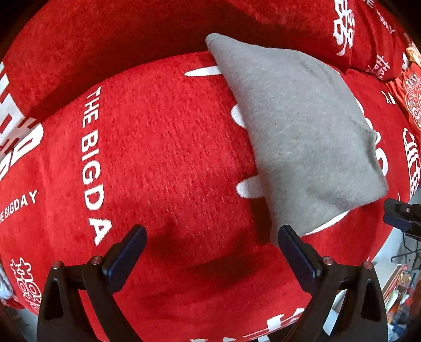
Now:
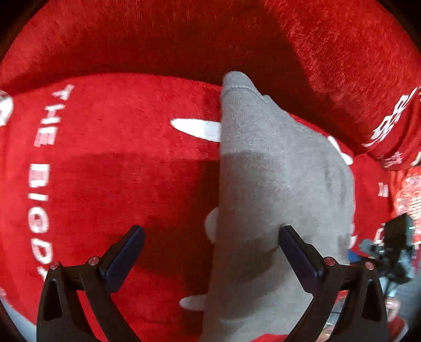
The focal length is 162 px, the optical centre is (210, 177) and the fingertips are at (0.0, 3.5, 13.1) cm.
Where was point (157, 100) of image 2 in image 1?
[169, 69]
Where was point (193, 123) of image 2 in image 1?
[199, 70]
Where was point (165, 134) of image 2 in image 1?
[183, 80]
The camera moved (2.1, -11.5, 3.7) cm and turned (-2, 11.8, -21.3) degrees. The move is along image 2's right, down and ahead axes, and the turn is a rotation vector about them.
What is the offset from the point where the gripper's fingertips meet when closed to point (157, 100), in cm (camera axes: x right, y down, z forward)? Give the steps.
Match in image 1: (169, 69)
Lens distortion: too large to triangulate
Depth ≈ 15.7 cm
Right of the camera ≈ -5.7 cm
Down from the camera ≈ -8.5 cm
From the fingertips = (right, down, depth) - fingertips = (-5.7, -8.5, 15.7) - (0.0, 3.5, 13.1) = (-5.7, -12.0, 2.6) cm
Between the fingers? no
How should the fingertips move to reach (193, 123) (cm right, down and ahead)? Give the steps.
Match in image 1: (199, 70)
Lens distortion: too large to triangulate
Depth ≈ 16.4 cm
Right of the camera ≈ -1.7 cm
Down from the camera ≈ -5.7 cm
From the fingertips = (right, down, depth) - fingertips = (-1.7, -5.7, 16.4) - (0.0, 3.5, 13.1) = (-1.7, -9.2, 3.3) cm
Between the fingers? no
